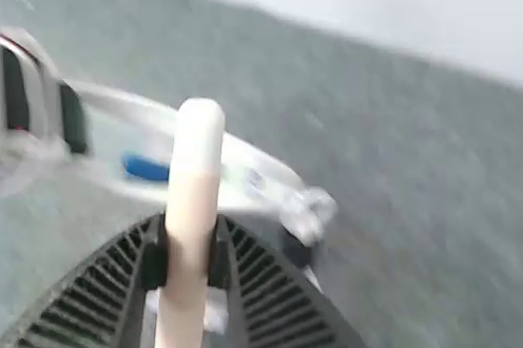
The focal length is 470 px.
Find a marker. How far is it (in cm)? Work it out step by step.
Location: (190, 179)
Edges: (167, 246), (208, 251)
Size in pixels = √((208 - 167)² + (251 - 246)²) = 41 px
Physical size ≈ 1.1 cm
Depth = focal length · physical size / size in pixels = 470 · 1.1 / 41 = 12.6 cm
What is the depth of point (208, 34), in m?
0.598
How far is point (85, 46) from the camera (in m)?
0.617
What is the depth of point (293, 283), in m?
0.103
